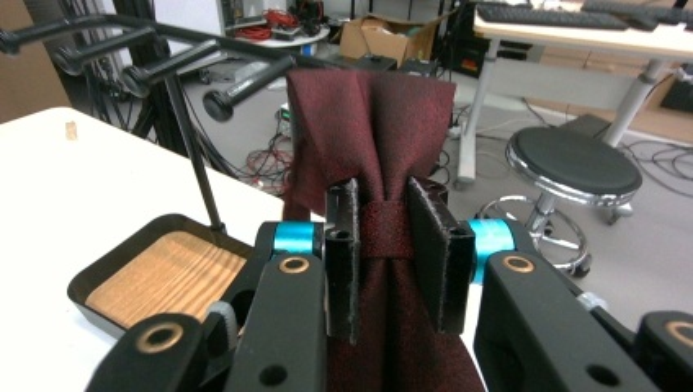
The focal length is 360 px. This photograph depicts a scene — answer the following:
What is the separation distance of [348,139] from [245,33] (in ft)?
9.256

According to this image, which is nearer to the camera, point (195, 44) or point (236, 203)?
point (195, 44)

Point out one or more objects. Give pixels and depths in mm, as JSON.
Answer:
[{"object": "dark red patterned cloth", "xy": [371, 138], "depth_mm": 117}]

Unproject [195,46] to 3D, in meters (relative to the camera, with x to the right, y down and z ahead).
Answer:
(-0.071, -0.070, 0.167)

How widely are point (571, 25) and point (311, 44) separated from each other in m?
2.021

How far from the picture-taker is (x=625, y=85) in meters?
1.422

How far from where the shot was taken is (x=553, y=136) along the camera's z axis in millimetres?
986

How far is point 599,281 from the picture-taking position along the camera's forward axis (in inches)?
45.23

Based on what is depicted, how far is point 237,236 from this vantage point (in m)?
0.348

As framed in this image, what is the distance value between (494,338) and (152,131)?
1518 millimetres

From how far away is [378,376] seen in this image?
0.313ft

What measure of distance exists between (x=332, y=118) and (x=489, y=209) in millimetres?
1320

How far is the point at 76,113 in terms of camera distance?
1.782 ft

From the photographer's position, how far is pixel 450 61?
246.7 cm

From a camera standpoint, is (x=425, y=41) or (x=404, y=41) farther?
(x=425, y=41)

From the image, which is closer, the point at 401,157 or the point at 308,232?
the point at 308,232

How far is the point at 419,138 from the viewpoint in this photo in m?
0.115

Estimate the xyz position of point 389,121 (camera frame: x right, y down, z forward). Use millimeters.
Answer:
(14, -24, 118)
